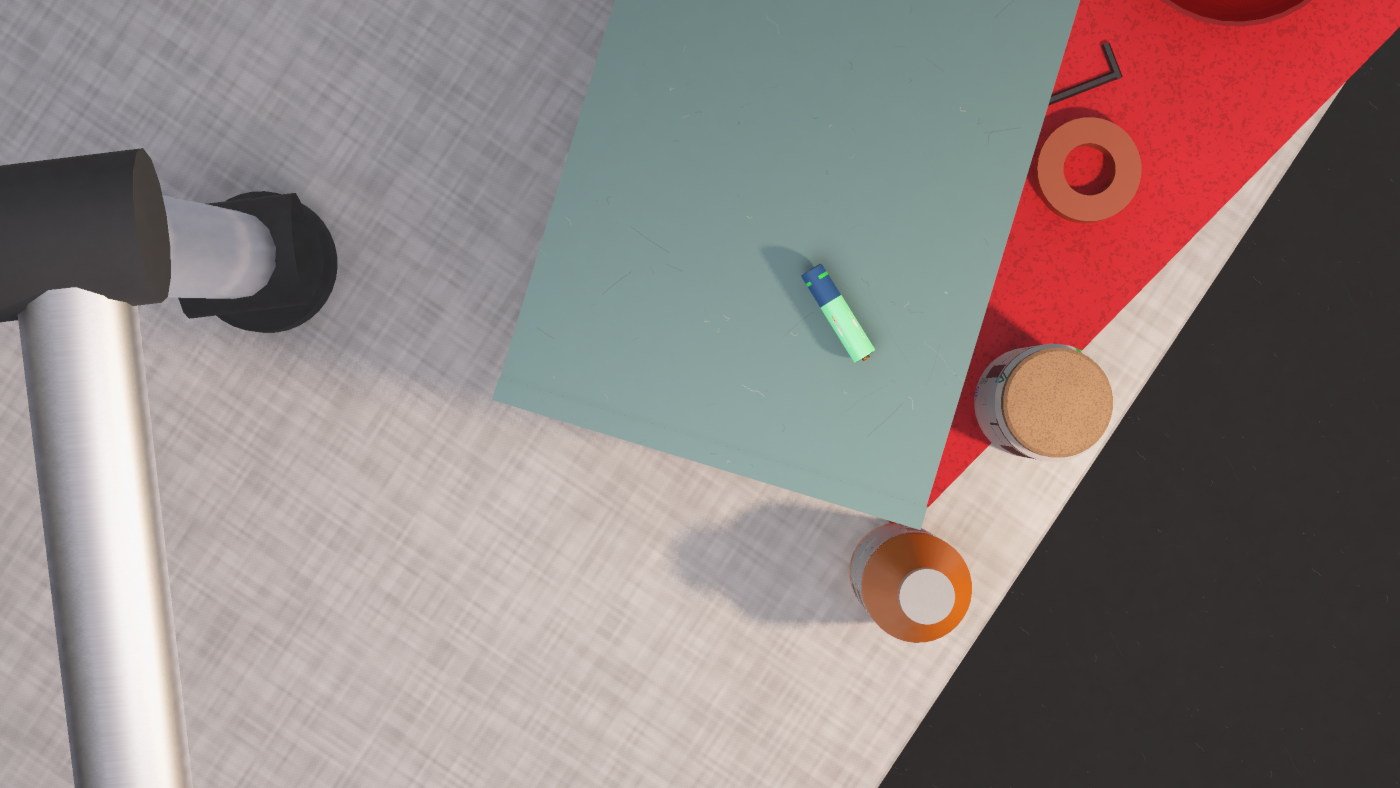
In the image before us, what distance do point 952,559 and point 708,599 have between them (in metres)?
0.20

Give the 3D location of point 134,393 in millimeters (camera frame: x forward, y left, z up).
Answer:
(1057, 236, 0)

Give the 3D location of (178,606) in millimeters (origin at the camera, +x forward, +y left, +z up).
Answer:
(1564, 323, -131)

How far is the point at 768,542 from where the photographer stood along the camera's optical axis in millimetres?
1564

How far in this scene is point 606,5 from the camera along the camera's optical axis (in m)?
1.56

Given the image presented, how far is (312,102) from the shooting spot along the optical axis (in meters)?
1.56

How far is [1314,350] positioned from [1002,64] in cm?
143.9

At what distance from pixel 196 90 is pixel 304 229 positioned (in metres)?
0.14

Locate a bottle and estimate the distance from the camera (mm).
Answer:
[910, 582], 1368 mm

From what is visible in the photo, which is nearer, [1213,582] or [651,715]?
[651,715]

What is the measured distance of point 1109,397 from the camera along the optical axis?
1.43 meters

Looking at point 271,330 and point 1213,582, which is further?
point 1213,582

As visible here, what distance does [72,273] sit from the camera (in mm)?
1033

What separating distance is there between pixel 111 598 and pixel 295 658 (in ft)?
1.69

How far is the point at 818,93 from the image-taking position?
1089 mm

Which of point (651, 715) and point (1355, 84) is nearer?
point (651, 715)

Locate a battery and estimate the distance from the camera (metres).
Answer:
(838, 313), 1.078 metres

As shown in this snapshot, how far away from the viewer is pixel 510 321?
5.132 ft

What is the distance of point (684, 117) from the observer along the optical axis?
1.09 m
